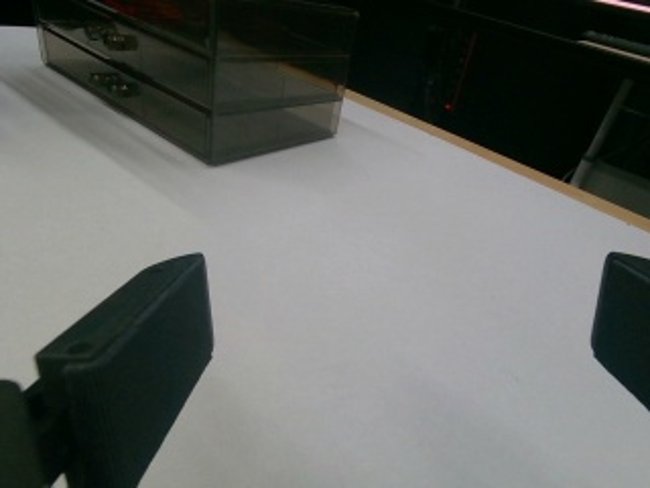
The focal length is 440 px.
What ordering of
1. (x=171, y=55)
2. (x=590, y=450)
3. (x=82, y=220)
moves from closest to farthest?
(x=590, y=450)
(x=82, y=220)
(x=171, y=55)

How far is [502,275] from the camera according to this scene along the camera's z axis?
0.824ft

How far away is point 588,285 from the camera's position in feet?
0.843

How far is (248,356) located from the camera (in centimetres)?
17.2

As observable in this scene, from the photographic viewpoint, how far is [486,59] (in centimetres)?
182.4

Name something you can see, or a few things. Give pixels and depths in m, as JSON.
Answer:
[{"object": "box", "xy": [210, 70], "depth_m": 0.271}]

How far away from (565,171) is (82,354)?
6.320ft

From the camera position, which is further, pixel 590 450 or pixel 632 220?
pixel 632 220

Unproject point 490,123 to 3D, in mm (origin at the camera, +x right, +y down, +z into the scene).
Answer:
(727, -530, 1874)

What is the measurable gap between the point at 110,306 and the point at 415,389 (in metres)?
0.129

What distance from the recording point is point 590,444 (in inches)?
6.31

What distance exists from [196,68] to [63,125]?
0.111 m

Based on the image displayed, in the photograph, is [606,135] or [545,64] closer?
[606,135]

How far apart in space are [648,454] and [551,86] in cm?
181.3

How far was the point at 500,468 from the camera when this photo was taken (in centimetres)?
14.7

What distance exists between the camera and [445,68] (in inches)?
75.79

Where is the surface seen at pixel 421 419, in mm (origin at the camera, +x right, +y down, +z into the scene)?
(36, 65, 160)

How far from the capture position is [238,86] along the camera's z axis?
0.289 meters
